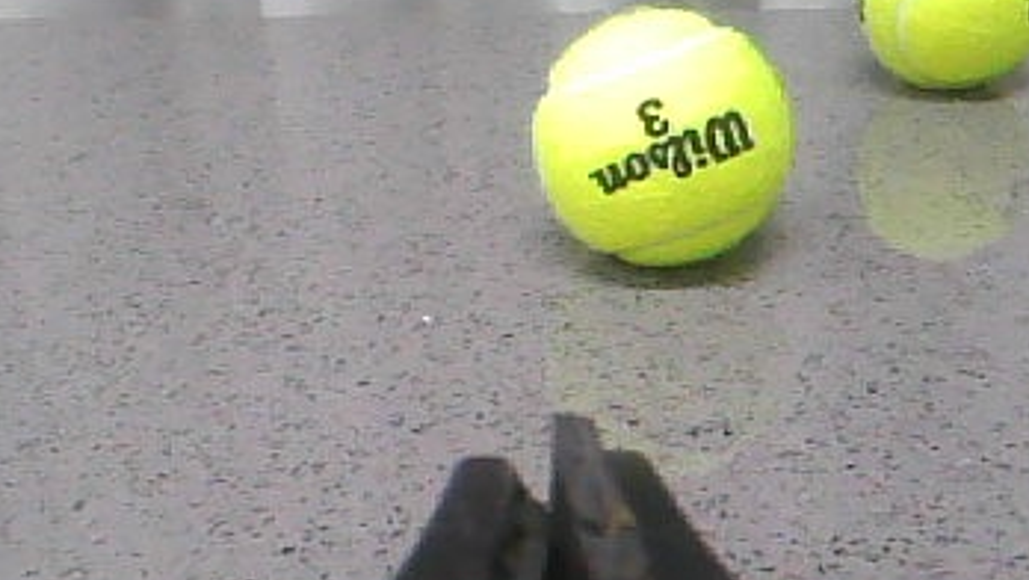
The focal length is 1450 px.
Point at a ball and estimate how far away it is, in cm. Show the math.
Pixel: (666, 134)
Edge pixels: (533, 137), (793, 137)
Span in pixels = 793 - 533 = 260 px
Physical span: about 7.0 cm
Depth = focal length * physical span / span in pixels = 1450 * 7.0 / 260 = 39.0 cm
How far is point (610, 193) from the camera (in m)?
0.38
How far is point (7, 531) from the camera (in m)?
0.30
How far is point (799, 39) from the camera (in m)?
0.63
